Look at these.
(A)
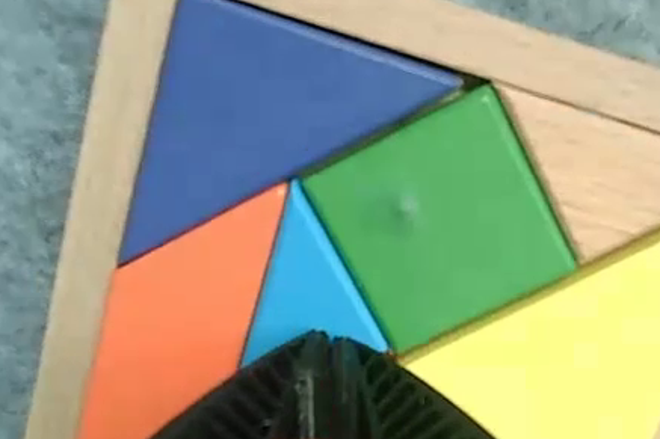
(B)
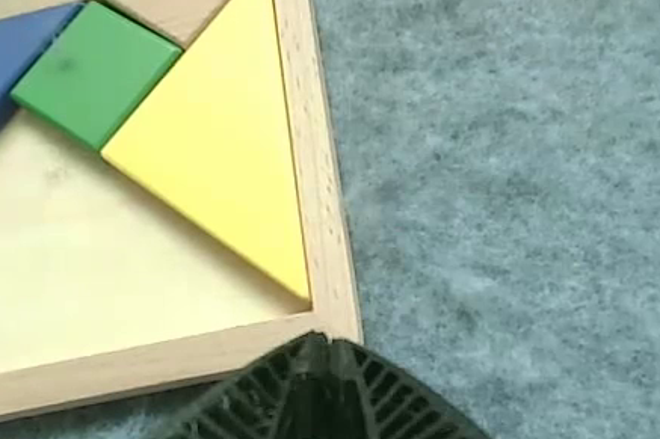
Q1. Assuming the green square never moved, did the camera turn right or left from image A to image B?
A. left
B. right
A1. B. right

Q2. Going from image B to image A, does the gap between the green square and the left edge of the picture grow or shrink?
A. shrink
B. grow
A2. B. grow

